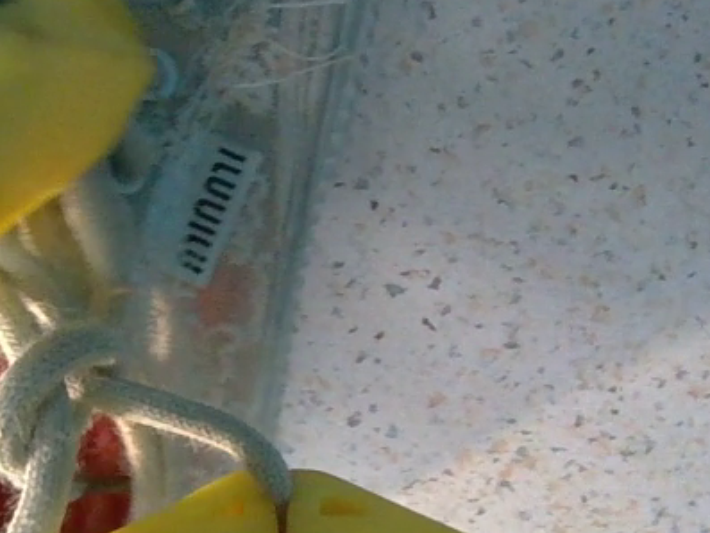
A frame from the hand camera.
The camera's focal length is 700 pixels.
- more distant: the knot at (x=36, y=406) or the spot at pixel (x=682, y=188): The spot at pixel (x=682, y=188)
- the sneaker at (x=299, y=117) observed depth: 12 centimetres
- estimated 3D distance, the sneaker at (x=299, y=117) to the knot at (x=36, y=406): 6 centimetres
- Distance (the spot at pixel (x=630, y=169), the spot at pixel (x=610, y=451)): 7 centimetres
- estimated depth of the spot at pixel (x=408, y=471): 18 centimetres
